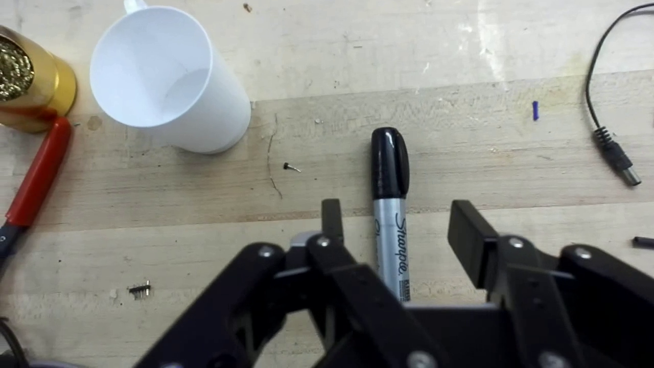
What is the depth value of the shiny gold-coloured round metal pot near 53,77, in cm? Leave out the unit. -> 28.4
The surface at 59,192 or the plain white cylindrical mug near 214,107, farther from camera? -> surface at 59,192
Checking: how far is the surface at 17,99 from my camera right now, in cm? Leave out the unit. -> 26.3
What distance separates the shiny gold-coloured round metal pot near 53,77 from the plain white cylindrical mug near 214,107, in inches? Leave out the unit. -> 6.2
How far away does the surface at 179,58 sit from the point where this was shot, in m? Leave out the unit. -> 0.261
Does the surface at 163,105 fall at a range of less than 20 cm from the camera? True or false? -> False.
